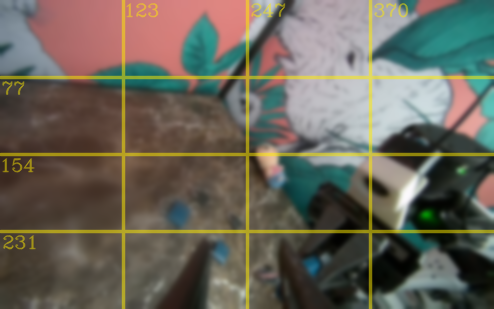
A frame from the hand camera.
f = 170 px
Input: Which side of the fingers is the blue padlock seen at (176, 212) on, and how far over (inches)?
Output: Compared with the fingertips, the blue padlock seen at (176, 212) sits off to the side by 5.6 inches left.
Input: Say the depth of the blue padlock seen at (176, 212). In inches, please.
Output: Seen from the camera, the blue padlock seen at (176, 212) lies at a depth of 15.1 inches.
